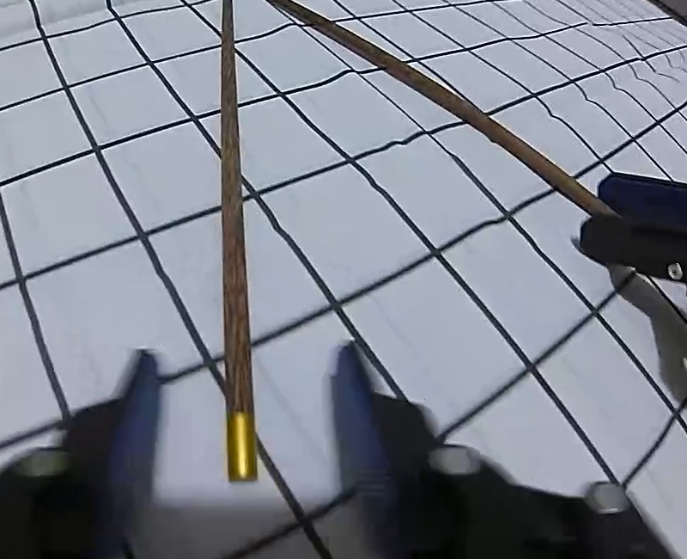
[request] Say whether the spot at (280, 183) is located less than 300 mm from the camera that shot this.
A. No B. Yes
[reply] B. Yes
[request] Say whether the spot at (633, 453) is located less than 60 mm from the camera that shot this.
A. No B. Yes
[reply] A. No
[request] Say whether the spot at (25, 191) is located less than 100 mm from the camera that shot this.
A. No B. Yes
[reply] A. No
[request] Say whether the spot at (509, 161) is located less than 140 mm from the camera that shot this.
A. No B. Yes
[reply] A. No
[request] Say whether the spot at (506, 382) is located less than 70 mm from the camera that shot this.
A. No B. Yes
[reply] A. No
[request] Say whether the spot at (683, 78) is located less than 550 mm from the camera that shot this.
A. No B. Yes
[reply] B. Yes
